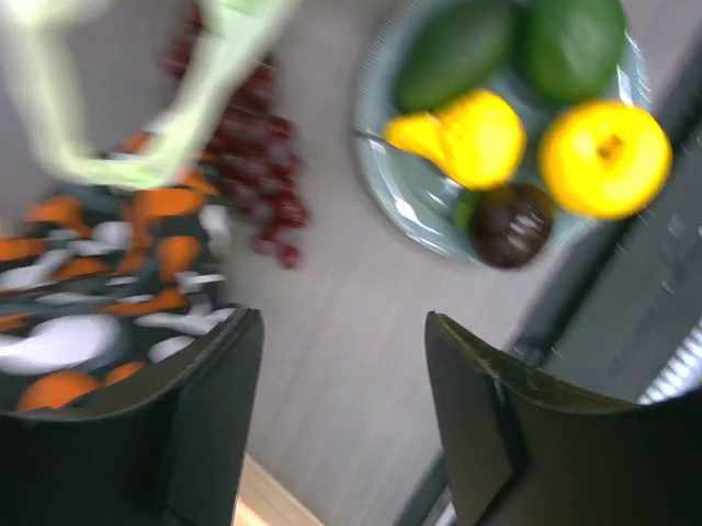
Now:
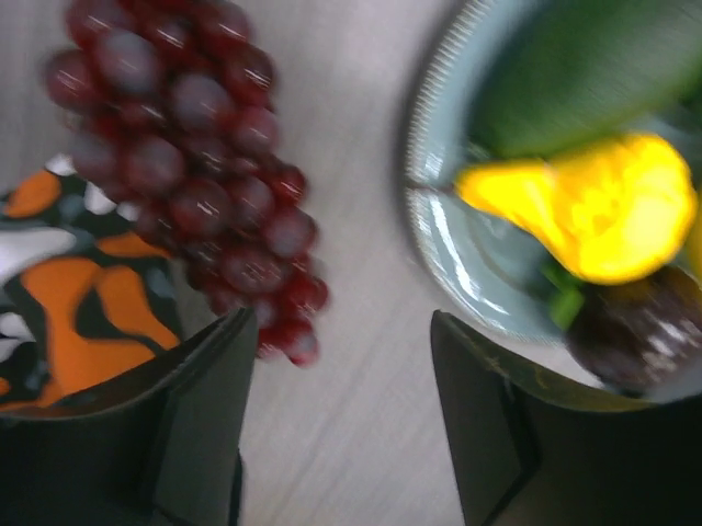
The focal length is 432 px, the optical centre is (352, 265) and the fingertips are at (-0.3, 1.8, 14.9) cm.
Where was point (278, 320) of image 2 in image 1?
[274, 217]
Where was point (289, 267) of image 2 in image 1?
[280, 180]
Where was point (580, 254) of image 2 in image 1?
[455, 163]
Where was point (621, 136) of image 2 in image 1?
[470, 94]
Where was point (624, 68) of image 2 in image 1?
[462, 51]
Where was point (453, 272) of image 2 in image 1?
[391, 199]
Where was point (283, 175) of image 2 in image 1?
[277, 120]
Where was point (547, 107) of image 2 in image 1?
[425, 77]
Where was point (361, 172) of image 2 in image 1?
[329, 132]
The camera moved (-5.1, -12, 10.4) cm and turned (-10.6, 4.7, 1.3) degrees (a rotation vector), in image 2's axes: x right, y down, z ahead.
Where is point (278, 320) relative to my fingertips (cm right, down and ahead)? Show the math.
Match in image 1: (274, 217)
Lens distortion: small
With the camera's turn undone = (274, 217) rotated by (10.6, -4.7, -1.3) degrees = (231, 134)
Shift in y = 134 - 320 = -186 px
Pixels from centre = 134 - 265 = -131 px
Depth = (focal length × move down - pixels from centre × move ahead) / shift = (432 × (-12) - (-131) × 10.4) / (-186) = (-5184 - (-1362.4)) / (-186) = -3821.6 / (-186) = 20.5 cm
Right of the camera = (x - centre x) × depth / focal length = (278 - 352) × 20.5 / 432 = -3.5 cm
Down from the camera = (y - centre y) × depth / focal length = (320 - 265) × 20.5 / 432 = 2.6 cm
Offset = (right, down, depth) - fingertips = (-3.5, 2.6, 20.5) - (-0.3, 1.8, 14.9) = (-3.2, 0.8, 5.6) cm
Would closing now pinch that exact spot? no
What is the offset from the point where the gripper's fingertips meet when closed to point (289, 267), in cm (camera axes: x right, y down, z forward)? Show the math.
Match in image 1: (280, 180)
Lens distortion: small
With the camera's turn undone = (280, 180) rotated by (10.6, -4.7, -1.3) degrees = (235, 93)
Shift in y = 93 - 267 = -174 px
Pixels from centre = 93 - 265 = -172 px
Depth = (focal length × move down - pixels from centre × move ahead) / shift = (432 × (-12) - (-172) × 10.4) / (-174) = (-5184 - (-1788.8)) / (-174) = -3395.2 / (-174) = 19.5 cm
Right of the camera = (x - centre x) × depth / focal length = (289 - 352) × 19.5 / 432 = -2.8 cm
Down from the camera = (y - centre y) × depth / focal length = (267 - 265) × 19.5 / 432 = 0.1 cm
Offset = (right, down, depth) - fingertips = (-2.8, 0.1, 19.5) - (-0.3, 1.8, 14.9) = (-2.5, -1.7, 4.6) cm
Would closing now pinch that exact spot? no
